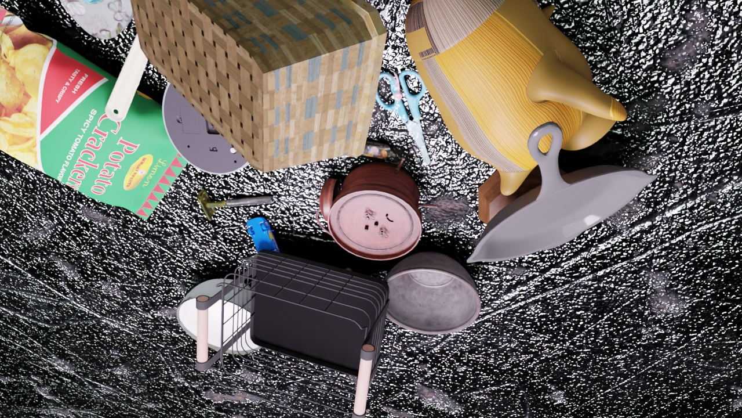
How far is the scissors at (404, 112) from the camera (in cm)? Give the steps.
Edge pixels: (418, 73), (423, 161)
True size across the line of sight ≈ 10.4 cm
Size in the image = √((423 - 418)² + (161 - 73)²) = 88 px
Focal length ≈ 530 px
Distance = focal length × true size / size in the image = 530 × 10.4 / 88 = 62.6 cm
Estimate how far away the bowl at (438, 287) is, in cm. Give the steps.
Edge pixels: (389, 298), (480, 299)
True size across the line of sight ≈ 13.3 cm
Size in the image = √((480 - 389)² + (299 - 298)²) = 91 px
Distance = focal length × true size / size in the image = 530 × 13.3 / 91 = 77.5 cm
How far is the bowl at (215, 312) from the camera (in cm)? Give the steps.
Edge pixels: (176, 315), (250, 315)
True size across the line of sight ≈ 12.3 cm
Size in the image = 250 - 176 = 74 px
Distance = focal length × true size / size in the image = 530 × 12.3 / 74 = 88.1 cm
